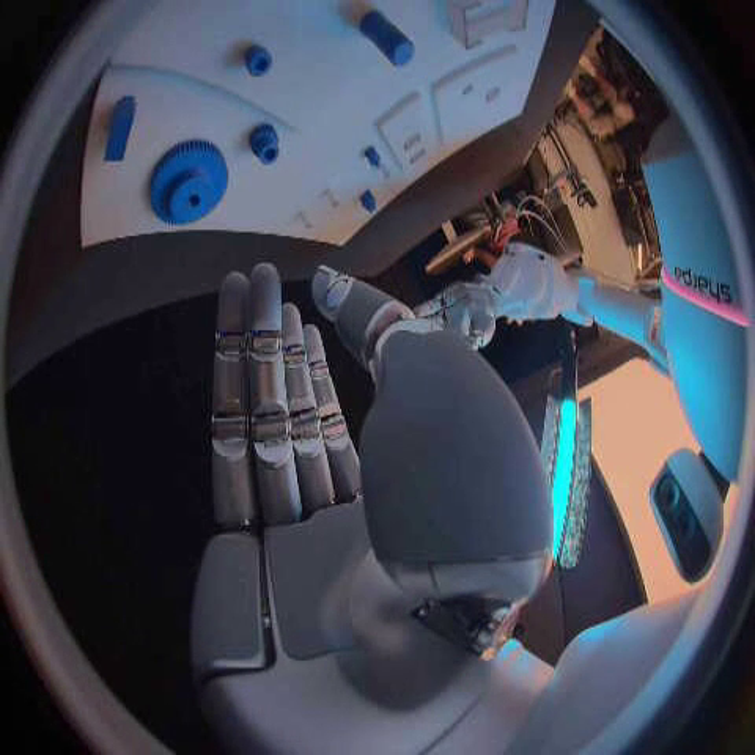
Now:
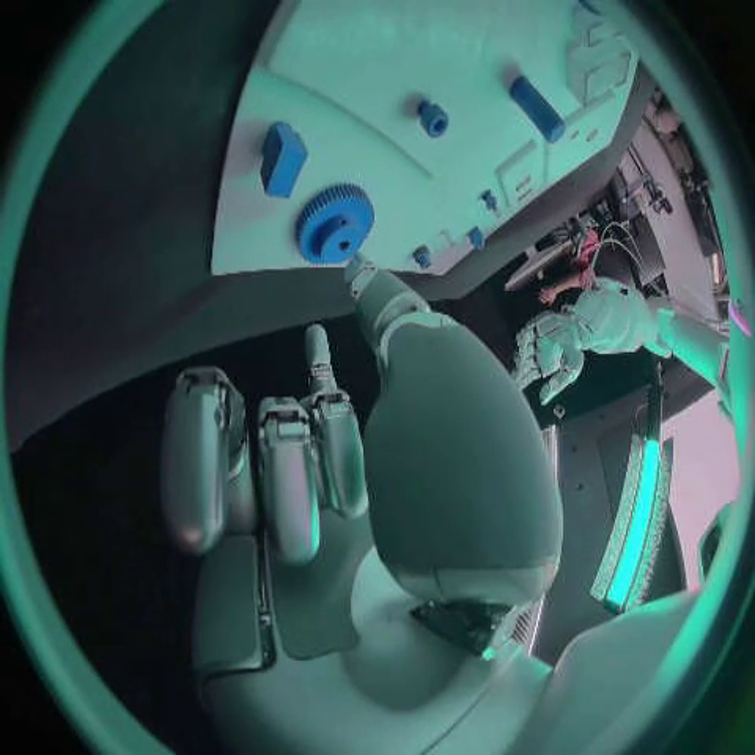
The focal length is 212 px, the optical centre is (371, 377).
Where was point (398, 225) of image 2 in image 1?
[266, 183]
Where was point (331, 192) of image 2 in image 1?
[177, 149]
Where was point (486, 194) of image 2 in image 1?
[369, 151]
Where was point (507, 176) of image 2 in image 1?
[390, 132]
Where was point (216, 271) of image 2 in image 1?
[85, 244]
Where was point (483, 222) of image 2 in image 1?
[371, 183]
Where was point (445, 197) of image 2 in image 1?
[317, 151]
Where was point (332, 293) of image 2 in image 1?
[210, 262]
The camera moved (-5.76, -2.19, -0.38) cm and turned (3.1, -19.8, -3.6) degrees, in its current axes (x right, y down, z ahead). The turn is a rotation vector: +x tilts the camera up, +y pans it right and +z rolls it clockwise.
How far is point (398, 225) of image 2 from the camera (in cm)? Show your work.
Same point in image 1: (266, 183)
Lens distortion: too large to triangulate
Depth ≈ 18.7 cm
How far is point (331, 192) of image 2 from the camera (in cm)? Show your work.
Same point in image 1: (177, 149)
Lens distortion: too large to triangulate
Depth ≈ 11.4 cm
